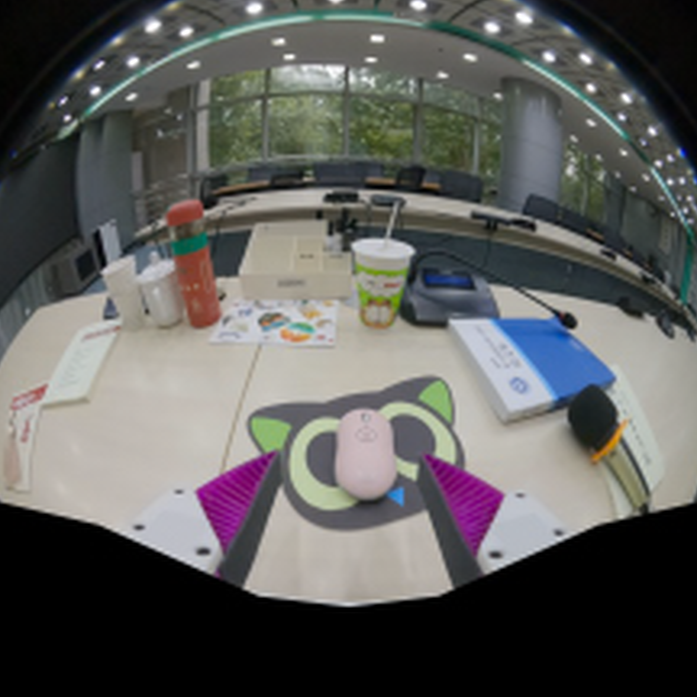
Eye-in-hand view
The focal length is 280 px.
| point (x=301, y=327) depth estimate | 0.461 meters |
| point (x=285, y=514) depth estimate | 0.224 meters |
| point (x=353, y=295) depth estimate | 0.554 meters |
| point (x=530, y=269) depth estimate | 2.690 meters |
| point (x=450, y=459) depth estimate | 0.273 meters |
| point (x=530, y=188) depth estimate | 2.752 meters |
